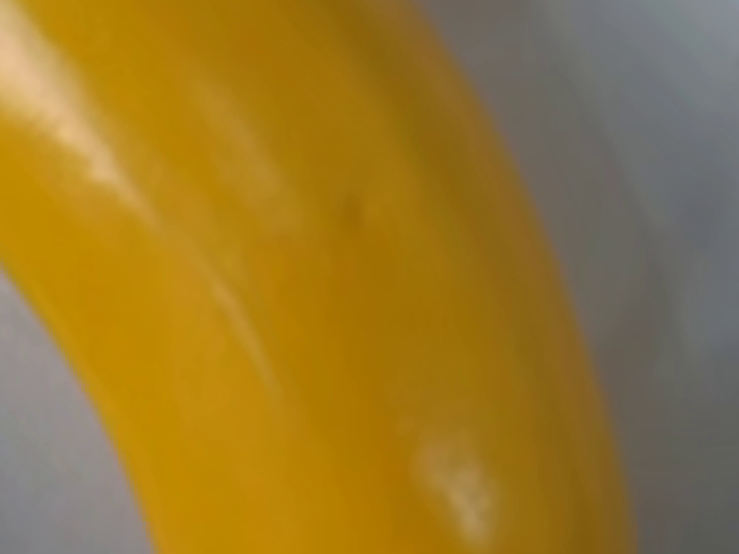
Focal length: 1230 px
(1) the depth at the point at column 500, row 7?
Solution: 13.4 centimetres
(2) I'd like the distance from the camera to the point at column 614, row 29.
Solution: 13.4 centimetres
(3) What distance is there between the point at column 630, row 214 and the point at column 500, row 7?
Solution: 2.6 centimetres
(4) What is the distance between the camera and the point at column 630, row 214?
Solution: 13.7 centimetres
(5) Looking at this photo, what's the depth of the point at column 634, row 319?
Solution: 13.9 centimetres
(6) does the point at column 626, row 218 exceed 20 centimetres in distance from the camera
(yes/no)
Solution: No
